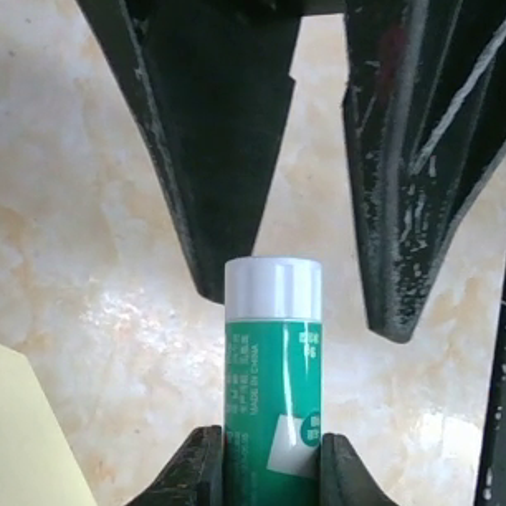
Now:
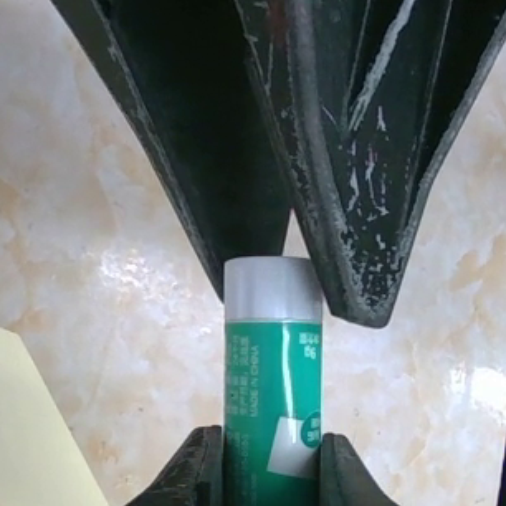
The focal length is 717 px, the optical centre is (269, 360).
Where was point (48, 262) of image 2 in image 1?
[53, 287]
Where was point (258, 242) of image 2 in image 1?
moved
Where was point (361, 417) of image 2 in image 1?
hidden
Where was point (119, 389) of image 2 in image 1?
[117, 411]
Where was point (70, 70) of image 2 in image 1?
[78, 109]
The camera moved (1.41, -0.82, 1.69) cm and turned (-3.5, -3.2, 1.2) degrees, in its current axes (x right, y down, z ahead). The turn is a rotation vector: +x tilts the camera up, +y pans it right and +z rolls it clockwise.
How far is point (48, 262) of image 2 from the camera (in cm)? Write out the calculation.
In image 1: (53, 287)
Lens distortion: small
Without the rotation = (53, 287) rotated by (3.5, 3.2, -1.2) degrees = (93, 248)
Parallax in x = 93 - 48 = 45 px
Pixels from centre = 93 - 269 = -176 px
Depth = (focal length * move right - pixels from centre * move ahead) / parallax = (717 * 1.41 - (-176) * 1.69) / 45 = (1010.97 - (-297.44)) / 45 = 1308.41 / 45 = 29.1 cm
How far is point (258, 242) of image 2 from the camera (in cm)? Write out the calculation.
In image 1: it moved, so can't triangulate
Depth ~ 15.1 cm
